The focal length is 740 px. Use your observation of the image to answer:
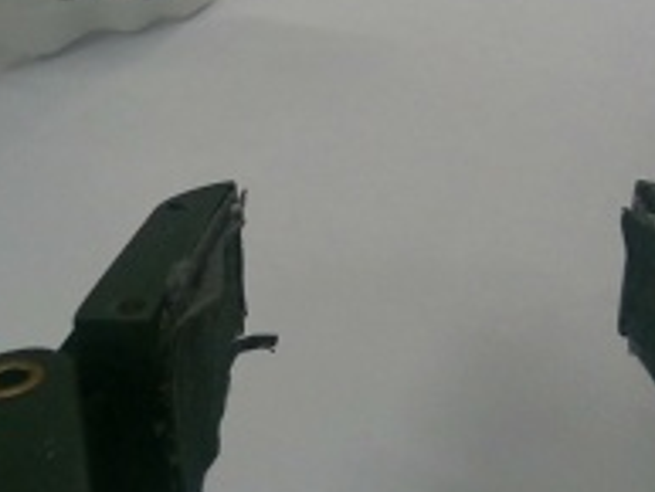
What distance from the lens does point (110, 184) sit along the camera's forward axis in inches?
9.04

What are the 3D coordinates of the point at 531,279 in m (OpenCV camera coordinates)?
(0.049, 0.008, 0.174)

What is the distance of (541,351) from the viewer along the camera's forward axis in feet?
0.523

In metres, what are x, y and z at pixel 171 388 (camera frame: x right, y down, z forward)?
(-0.015, 0.014, 0.074)

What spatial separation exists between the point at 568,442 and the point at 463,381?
0.025m

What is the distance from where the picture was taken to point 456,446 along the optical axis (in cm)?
14.7

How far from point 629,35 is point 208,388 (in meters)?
0.215

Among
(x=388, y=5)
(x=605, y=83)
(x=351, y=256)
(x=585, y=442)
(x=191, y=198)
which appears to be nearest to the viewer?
(x=191, y=198)

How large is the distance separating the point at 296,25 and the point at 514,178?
0.410 ft

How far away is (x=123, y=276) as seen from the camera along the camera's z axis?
7.9 cm

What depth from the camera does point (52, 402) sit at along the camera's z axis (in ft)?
0.219

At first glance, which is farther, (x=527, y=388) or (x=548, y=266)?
(x=548, y=266)

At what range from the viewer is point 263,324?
17.9cm

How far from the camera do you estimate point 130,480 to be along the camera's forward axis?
0.247 feet

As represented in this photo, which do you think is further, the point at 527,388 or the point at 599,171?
the point at 599,171

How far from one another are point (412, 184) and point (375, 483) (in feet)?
0.290

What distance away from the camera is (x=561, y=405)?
0.490 feet

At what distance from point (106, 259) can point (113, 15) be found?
13.8 centimetres

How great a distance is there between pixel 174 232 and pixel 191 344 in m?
0.015

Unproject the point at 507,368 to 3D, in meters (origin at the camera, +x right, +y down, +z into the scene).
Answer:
(0.039, 0.026, 0.158)

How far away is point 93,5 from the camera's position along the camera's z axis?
29.3 cm

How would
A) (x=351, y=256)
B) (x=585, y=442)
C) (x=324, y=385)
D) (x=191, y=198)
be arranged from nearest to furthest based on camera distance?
(x=191, y=198)
(x=585, y=442)
(x=324, y=385)
(x=351, y=256)

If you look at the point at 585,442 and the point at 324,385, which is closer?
the point at 585,442
